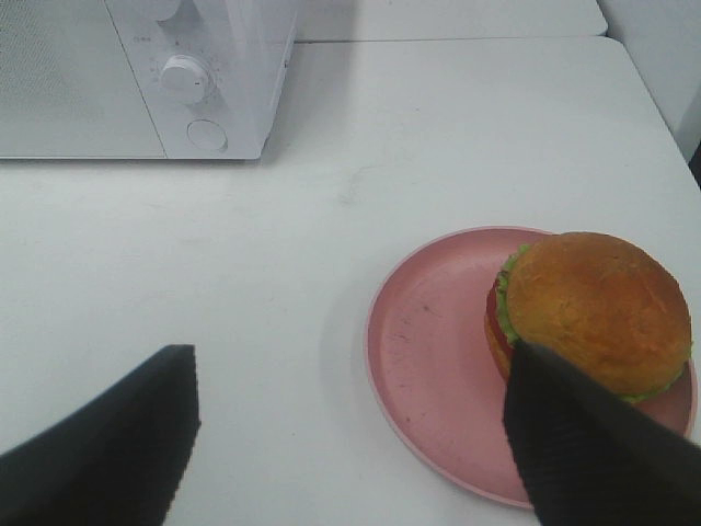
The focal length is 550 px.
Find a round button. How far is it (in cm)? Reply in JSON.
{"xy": [205, 134], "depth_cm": 50.8}
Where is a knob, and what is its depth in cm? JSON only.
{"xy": [186, 79], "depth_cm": 44.7}
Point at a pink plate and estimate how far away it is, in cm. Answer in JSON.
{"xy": [439, 386], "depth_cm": 37.5}
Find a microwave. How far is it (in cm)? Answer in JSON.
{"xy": [121, 79], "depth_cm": 47.2}
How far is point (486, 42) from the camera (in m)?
0.674
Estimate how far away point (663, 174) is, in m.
0.508
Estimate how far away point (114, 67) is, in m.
0.463
